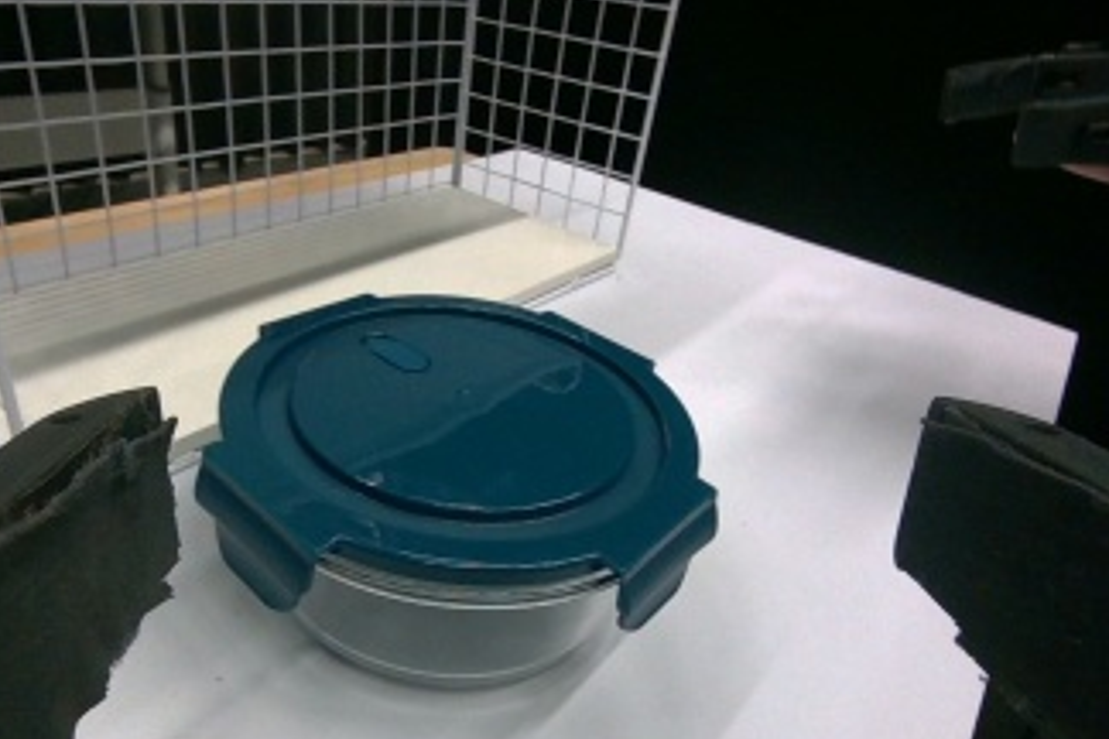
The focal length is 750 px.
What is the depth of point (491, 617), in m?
0.193
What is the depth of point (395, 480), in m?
0.195
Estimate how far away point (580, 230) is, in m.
0.571
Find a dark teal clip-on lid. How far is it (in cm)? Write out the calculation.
Location: (453, 473)
Opposite edges: (216, 444), (698, 472)
Apparent size = √((698 - 216)² + (472 - 444)²) = 483 px
Real size ≈ 13.7 cm
Distance = focal length · real size / apparent size = 750 · 13.7 / 483 = 21.3 cm
